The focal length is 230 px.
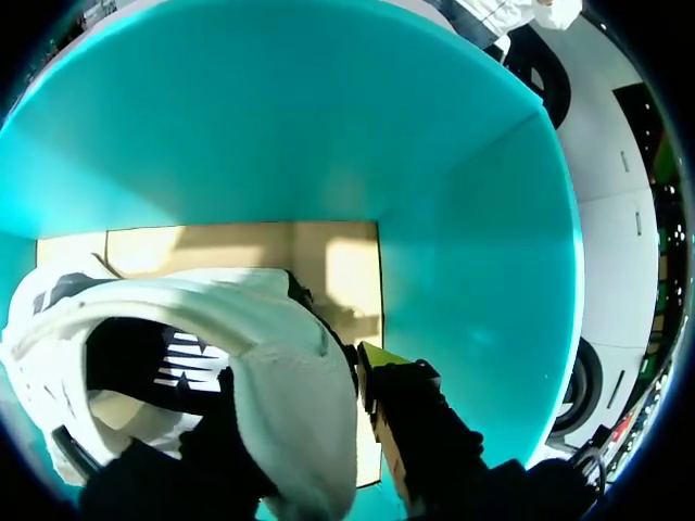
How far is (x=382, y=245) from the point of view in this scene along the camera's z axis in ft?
0.52

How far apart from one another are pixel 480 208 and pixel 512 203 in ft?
0.05

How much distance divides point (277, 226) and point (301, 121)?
0.314 feet

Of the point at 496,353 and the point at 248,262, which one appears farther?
the point at 248,262

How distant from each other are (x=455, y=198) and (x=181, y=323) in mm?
120

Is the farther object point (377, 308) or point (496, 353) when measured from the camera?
point (377, 308)

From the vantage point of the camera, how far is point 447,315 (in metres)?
0.10

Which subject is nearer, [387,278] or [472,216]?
[472,216]

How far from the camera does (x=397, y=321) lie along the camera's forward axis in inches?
5.55

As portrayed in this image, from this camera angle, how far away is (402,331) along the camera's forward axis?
136 mm

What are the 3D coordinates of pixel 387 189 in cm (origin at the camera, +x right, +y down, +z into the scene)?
(2.3, -3.5, 10.8)

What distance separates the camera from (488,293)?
7.5 cm

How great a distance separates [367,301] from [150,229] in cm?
16.4

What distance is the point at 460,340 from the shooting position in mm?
88

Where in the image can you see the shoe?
(273, 338)

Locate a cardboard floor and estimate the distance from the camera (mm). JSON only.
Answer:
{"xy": [327, 255], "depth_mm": 153}

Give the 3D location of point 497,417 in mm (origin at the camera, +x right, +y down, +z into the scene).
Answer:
(64, 64, 60)

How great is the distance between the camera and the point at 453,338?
9.3cm

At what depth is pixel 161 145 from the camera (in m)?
0.05
